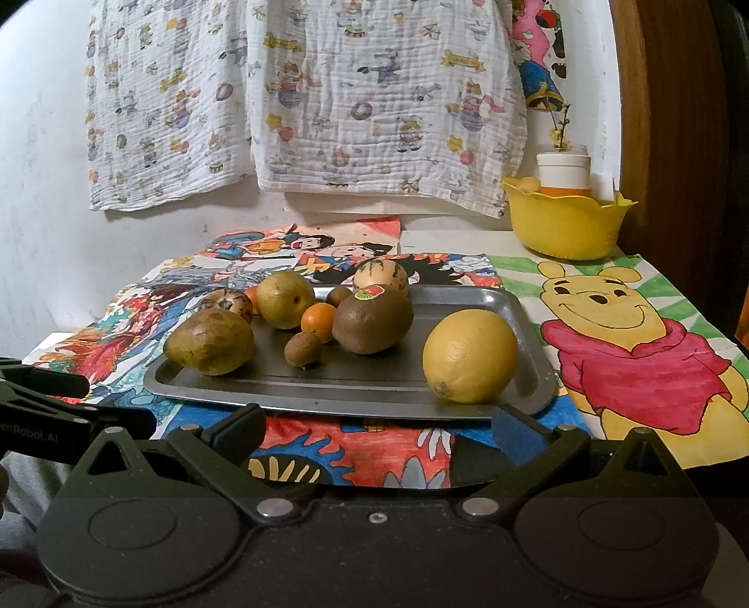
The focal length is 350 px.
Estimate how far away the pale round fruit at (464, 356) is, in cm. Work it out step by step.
Physical size ≈ 5.4 cm
Edge pixels: (422, 356), (517, 356)
Size in pixels = 517 − 422 = 95 px
Depth = focal length × physical size / size in pixels = 350 × 5.4 / 95 = 19.9 cm
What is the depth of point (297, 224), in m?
0.644
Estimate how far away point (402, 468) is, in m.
0.173
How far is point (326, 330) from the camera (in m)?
0.280
